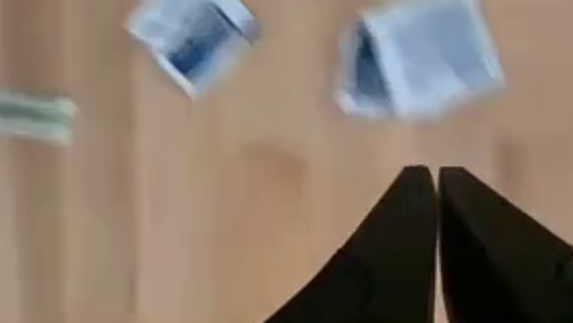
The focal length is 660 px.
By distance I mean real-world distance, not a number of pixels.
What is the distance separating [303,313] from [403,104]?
23.7cm

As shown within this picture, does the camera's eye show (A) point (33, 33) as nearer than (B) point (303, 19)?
No

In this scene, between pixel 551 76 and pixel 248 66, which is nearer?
pixel 551 76

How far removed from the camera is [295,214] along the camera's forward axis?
325 mm

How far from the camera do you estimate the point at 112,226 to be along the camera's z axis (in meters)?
0.362

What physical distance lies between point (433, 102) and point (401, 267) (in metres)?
0.227

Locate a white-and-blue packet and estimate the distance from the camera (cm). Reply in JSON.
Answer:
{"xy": [419, 55], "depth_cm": 28.4}

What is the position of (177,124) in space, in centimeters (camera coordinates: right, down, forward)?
(-5.2, -1.9, 33.7)

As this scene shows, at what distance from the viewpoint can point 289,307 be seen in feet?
0.217

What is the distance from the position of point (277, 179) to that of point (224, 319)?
80mm

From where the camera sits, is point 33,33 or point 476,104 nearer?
point 476,104

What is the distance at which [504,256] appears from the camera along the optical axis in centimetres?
7.2

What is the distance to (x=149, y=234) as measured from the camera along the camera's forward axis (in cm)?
35.5

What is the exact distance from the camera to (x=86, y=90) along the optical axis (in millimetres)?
351

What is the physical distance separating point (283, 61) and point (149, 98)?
7.3 centimetres

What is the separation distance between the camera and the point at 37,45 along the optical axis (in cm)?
35.6

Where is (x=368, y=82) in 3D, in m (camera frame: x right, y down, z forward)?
(0.038, -0.036, 0.296)

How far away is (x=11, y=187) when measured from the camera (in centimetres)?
37.8
